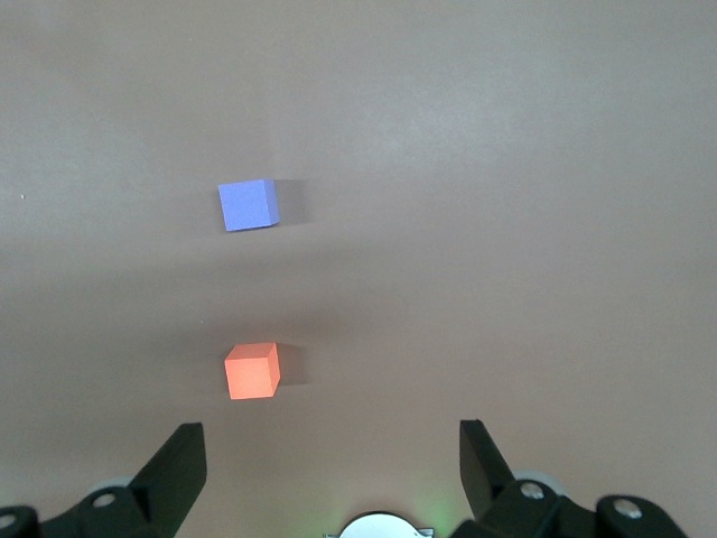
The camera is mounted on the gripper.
Teleop question: on the wrist feed, do I drive up or down to aim at the small light sky-blue matte cube at pixel (250, 206)?
Up.
how much to nudge the hand left or right for the small light sky-blue matte cube at pixel (250, 206)
[cm] Roughly is fine.
13 cm left.
How far forward is the small light sky-blue matte cube at pixel (250, 206), measured from the fingertips along where the gripper points (cm)? Roughly is fine.
Approximately 41 cm.
